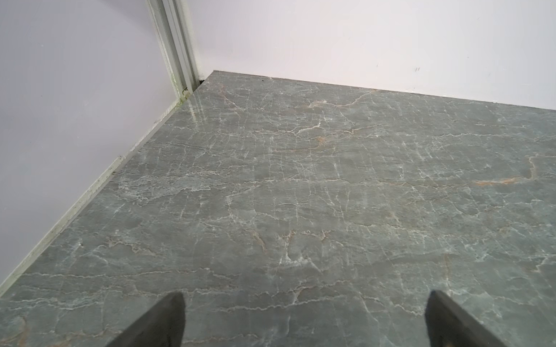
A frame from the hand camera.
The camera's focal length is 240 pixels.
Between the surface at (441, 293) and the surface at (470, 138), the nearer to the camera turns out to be the surface at (441, 293).
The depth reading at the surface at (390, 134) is 319 millimeters.
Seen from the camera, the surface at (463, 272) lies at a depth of 192 millimeters.
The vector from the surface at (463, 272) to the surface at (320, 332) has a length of 130 millimeters.
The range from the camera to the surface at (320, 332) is 172 millimeters.
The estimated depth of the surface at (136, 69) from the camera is 369 millimeters.
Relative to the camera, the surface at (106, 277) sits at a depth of 208 millimeters.
